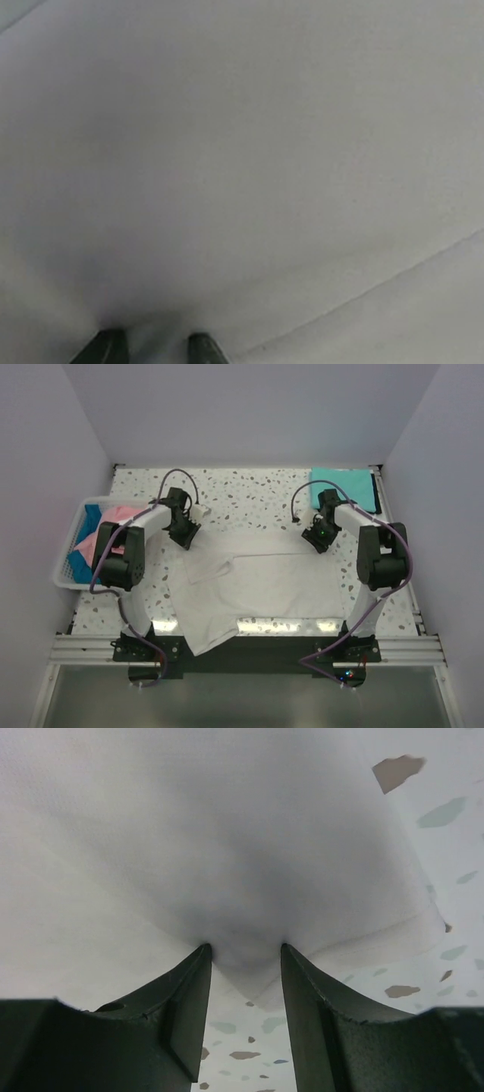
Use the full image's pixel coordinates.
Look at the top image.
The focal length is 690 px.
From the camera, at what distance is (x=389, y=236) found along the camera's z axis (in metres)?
0.137

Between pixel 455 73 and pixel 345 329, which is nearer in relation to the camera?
pixel 455 73

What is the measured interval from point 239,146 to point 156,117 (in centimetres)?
1.6

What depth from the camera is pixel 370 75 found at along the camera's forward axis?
122 millimetres

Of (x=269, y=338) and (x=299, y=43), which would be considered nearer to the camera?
(x=299, y=43)

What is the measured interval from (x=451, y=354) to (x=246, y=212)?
0.203ft

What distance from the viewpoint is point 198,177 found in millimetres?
127

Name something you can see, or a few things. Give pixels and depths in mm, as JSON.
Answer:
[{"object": "white cloth", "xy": [412, 67], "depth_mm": 123}]

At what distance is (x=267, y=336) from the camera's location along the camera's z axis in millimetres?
148

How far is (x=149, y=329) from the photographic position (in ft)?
0.468

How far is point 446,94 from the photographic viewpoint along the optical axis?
0.125 metres

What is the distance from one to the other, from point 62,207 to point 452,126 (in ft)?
0.239

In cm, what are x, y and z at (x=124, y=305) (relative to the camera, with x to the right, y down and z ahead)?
(-2.4, 2.5, 13.9)

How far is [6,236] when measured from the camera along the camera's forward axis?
0.127 metres

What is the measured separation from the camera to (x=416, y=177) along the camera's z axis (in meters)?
0.131

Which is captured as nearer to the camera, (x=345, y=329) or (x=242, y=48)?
(x=242, y=48)

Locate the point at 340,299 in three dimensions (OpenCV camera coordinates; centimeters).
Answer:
(2.0, 2.5, 14.5)

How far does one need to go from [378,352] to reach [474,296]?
24mm
